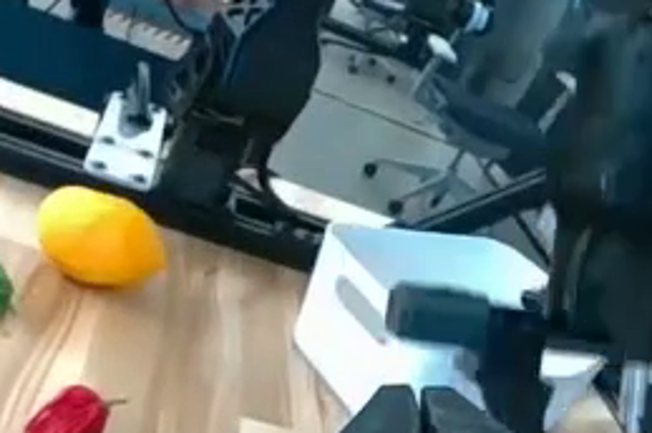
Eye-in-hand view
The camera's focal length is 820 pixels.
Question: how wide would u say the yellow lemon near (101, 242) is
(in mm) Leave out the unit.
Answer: 70

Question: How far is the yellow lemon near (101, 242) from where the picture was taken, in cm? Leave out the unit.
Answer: 48.0

